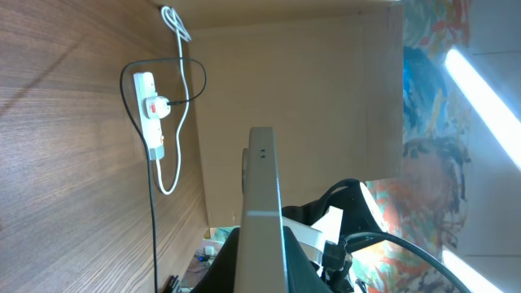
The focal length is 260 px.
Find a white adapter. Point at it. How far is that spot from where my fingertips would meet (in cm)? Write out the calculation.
Where the fingertips would meet: at (258, 240), depth ≈ 9.5 cm
White adapter: at (155, 108), depth ≈ 58.4 cm
Ahead = object depth − fingertip depth = 58.4 − 9.5 = 48.9 cm
Right of the fingertips ≈ -23.4 cm
Down from the fingertips ≈ -12.0 cm
Straight-line distance = √(ahead² + right² + down²) = √(48.9² + (-23.4)² + (-12.0)²) = 55.5 cm
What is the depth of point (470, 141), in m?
2.39
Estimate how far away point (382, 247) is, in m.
2.69
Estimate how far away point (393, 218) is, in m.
2.60
